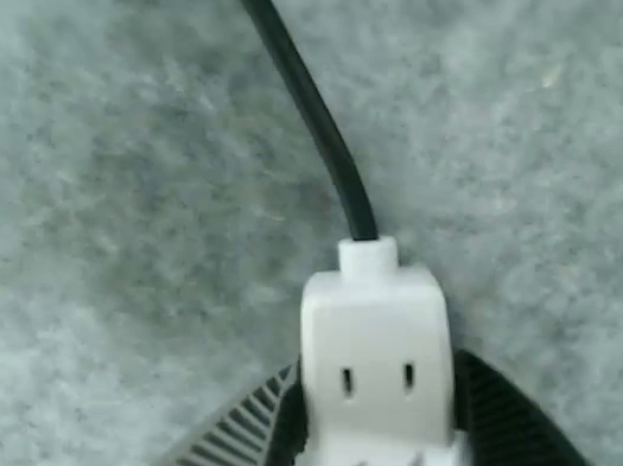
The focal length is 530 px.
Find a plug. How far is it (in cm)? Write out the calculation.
Position in the image: (375, 338)
Opposite edges: (303, 380), (451, 367)
Size in pixels = √((451 − 303)² + (380 − 367)²) = 149 px
True size ≈ 3.1 cm
Depth = focal length × true size / size in pixels = 530 × 3.1 / 149 = 11.0 cm
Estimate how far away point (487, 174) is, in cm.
11.2
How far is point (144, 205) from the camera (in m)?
0.119
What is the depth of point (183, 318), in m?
0.129
